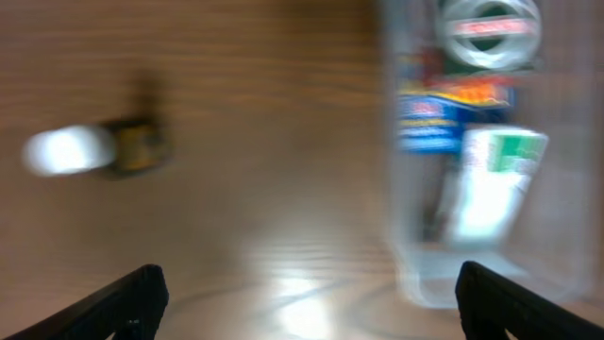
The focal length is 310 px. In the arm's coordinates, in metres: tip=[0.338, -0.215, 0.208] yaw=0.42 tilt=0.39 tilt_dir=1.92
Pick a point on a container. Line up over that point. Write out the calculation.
Container: at (523, 230)
Where the gripper would land: (297, 188)
Gap right in the picture ~ 0.236 m
Gap up in the picture ~ -0.043 m
Picture right, in the arm's axes = (cos(yaw), sin(yaw)) = (cos(0.42), sin(0.42)) = (0.913, 0.408)
Picture up, in the arm's axes = (-sin(yaw), cos(yaw)) = (-0.408, 0.913)
Move = gap right * picture right + gap up * picture up = 0.236 * (0.913, 0.408) + (-0.043) * (-0.408, 0.913) = (0.233, 0.057) m
New position = tip + move = (0.338, -0.215) + (0.233, 0.057) = (0.571, -0.158) m
Length of the move = sqrt(0.233**2 + 0.057**2) = 0.240 m
Already lined up (within 0.02 m)? 0.240 >= 0.02, so no
